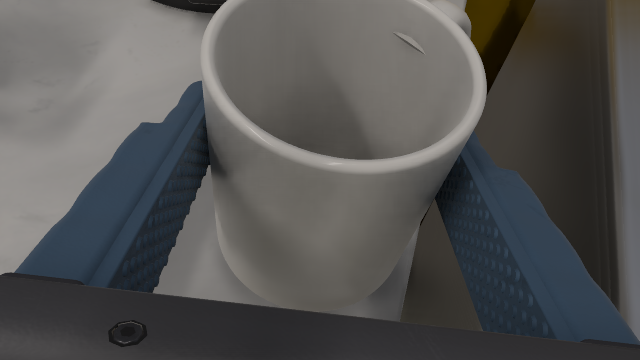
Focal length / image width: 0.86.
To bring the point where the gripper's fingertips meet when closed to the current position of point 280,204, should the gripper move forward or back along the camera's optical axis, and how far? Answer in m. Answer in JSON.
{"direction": "back", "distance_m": 0.057}

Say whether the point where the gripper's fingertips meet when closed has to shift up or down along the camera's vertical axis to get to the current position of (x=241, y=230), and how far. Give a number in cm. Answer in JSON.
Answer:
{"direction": "down", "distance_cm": 3.5}

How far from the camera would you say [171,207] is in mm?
139

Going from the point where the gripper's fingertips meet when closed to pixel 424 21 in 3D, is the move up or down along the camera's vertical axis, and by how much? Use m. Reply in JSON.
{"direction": "up", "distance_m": 0.031}

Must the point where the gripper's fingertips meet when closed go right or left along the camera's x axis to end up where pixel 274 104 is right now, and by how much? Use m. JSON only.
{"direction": "left", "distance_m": 0.020}

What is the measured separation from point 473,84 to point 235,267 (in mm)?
107

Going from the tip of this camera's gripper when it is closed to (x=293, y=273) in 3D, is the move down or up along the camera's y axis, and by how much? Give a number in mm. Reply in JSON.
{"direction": "down", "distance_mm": 50}

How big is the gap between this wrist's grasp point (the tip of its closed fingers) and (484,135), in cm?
39.0

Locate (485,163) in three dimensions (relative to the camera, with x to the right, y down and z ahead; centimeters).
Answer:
(4.9, -0.5, 16.5)

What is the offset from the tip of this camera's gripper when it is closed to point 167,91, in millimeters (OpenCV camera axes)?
(-90, -31, 111)

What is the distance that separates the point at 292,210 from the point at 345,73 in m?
0.076

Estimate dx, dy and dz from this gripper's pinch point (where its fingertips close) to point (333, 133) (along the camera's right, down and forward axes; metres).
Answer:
(0.003, 0.000, 0.026)

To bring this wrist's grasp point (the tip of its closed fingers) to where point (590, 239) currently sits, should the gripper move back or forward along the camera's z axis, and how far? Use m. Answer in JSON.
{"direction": "forward", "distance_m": 0.042}

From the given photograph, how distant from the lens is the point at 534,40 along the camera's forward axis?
0.470m

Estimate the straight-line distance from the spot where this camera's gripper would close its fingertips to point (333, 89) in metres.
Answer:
0.017

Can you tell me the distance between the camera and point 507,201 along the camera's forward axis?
5.66 inches

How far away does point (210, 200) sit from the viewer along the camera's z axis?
0.915 ft

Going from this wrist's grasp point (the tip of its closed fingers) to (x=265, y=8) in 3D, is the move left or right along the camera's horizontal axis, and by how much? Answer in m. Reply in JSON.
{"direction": "left", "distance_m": 0.020}

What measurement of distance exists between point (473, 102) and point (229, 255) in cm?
10.4

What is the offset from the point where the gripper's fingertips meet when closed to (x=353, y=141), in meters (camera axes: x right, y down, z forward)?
(0.012, 0.003, 0.026)
